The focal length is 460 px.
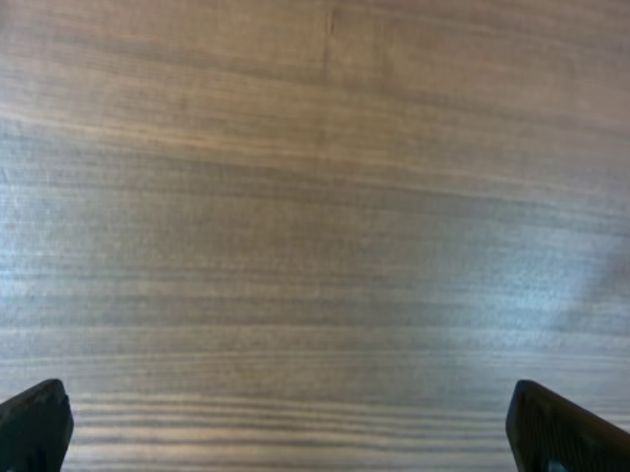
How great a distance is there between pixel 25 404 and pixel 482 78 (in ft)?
0.950

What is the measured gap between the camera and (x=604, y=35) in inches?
12.53

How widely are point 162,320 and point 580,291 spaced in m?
0.249

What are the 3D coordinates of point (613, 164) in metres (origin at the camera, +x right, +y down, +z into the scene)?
(0.196, -0.047, 0.307)

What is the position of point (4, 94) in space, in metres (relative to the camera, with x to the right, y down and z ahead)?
(-0.149, -0.068, 0.210)

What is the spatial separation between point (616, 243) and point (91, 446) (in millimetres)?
326

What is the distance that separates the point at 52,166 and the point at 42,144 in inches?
0.47

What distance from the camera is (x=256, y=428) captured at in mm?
223

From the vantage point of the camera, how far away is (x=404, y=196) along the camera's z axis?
0.261 meters

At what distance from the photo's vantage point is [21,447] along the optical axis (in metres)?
0.075

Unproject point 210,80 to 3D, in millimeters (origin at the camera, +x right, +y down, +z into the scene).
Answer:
(-56, -82, 238)

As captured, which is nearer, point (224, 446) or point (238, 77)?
point (224, 446)

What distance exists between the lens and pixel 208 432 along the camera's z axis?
21.6cm

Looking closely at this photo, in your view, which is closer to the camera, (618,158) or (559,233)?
(559,233)

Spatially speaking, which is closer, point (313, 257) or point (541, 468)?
point (541, 468)

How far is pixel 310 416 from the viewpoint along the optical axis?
23.1 cm

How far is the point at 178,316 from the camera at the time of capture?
0.219 meters

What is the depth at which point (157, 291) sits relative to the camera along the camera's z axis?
218 millimetres

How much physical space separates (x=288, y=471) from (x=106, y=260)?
0.138 meters

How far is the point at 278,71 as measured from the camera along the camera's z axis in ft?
0.819

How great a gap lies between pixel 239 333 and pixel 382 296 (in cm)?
8.0

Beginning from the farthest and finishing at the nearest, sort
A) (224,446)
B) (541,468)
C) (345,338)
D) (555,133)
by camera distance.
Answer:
(555,133)
(345,338)
(224,446)
(541,468)

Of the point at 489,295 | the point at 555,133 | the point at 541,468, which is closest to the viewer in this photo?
the point at 541,468
